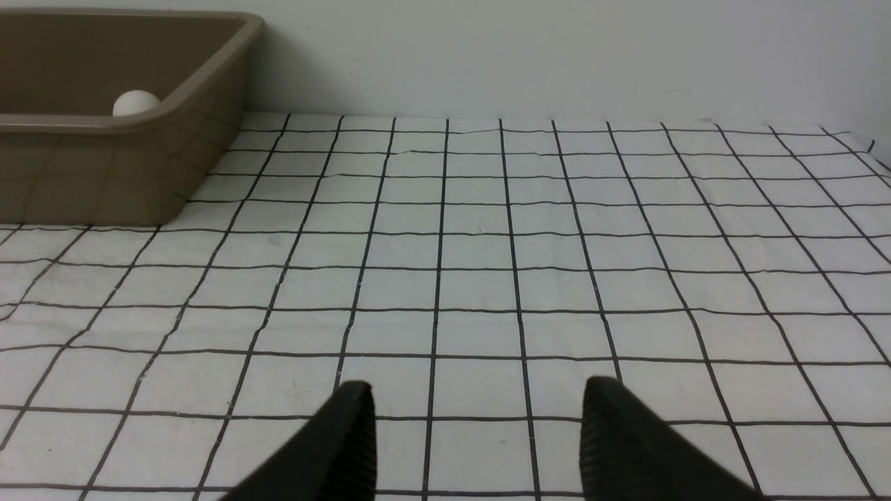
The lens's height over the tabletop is 9.5 in.
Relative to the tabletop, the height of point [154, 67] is 1.9 in.
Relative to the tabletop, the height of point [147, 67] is 1.9 in.
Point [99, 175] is 1.8 in above the tabletop.
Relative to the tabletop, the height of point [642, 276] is 0.0 in.
